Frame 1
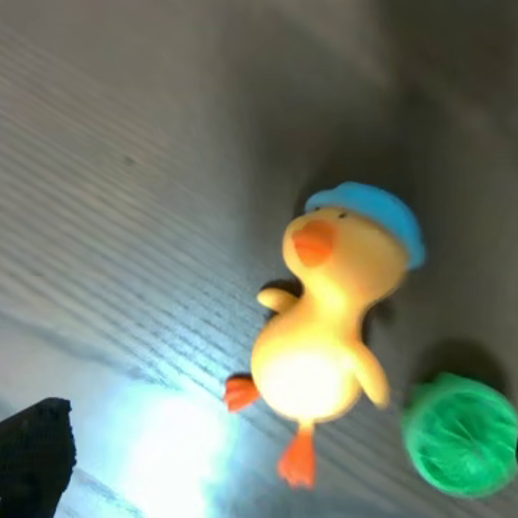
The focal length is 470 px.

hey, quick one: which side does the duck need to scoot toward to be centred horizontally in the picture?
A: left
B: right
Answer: A
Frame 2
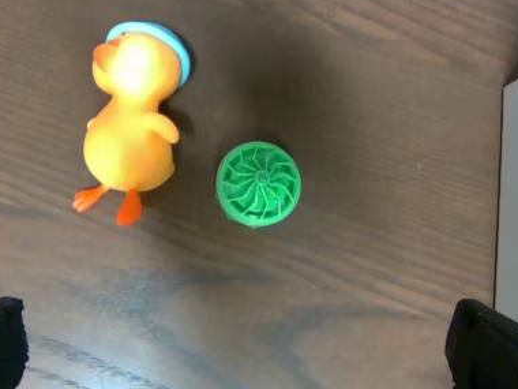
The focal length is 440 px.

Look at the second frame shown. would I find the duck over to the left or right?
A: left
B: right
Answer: A
